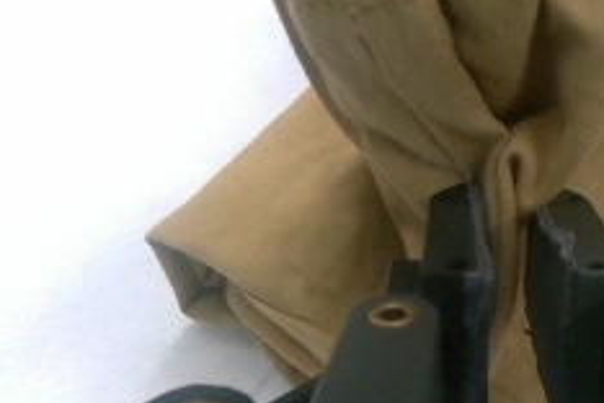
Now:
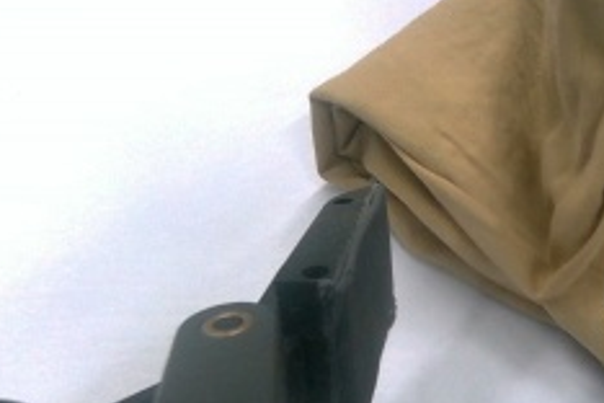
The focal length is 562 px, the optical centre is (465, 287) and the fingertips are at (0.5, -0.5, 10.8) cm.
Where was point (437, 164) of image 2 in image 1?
[292, 306]
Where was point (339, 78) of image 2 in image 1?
[173, 218]
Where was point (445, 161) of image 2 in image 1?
[301, 301]
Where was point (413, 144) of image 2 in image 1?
[262, 286]
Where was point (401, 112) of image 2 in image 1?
[244, 250]
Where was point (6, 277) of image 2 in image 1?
out of view
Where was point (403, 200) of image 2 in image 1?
[269, 343]
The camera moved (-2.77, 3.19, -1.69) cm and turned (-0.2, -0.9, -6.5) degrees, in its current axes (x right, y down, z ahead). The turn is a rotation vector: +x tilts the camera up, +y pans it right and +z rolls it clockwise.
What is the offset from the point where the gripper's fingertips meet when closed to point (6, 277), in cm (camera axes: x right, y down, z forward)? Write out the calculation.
Match in image 1: out of view, so can't triangulate
Estimated depth ~ 14.5 cm
Right of the camera ~ -12.0 cm
Down from the camera ~ -0.3 cm
From the fingertips = (right, down, depth) - fingertips = (-12.0, -0.3, 14.5) - (0.5, -0.5, 10.8) = (-12.5, 0.2, 3.7) cm
If I closed now, would that point be between the fingertips? no
